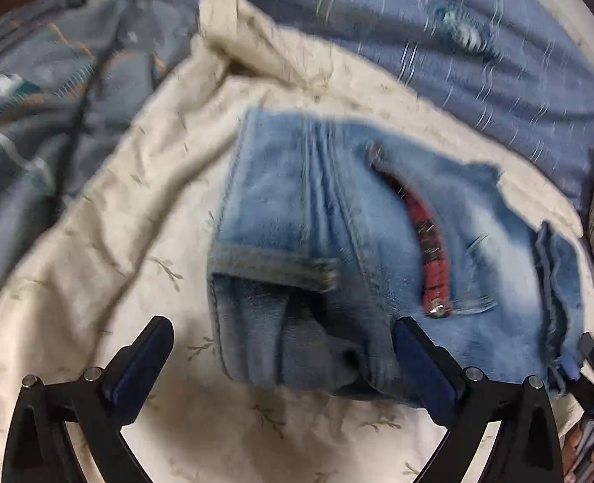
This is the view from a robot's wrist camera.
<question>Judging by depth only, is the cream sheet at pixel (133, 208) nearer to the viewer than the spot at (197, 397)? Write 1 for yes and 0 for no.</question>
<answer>0</answer>
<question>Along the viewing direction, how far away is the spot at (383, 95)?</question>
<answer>31.8 centimeters</answer>
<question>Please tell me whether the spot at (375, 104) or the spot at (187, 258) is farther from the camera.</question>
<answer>the spot at (375, 104)</answer>
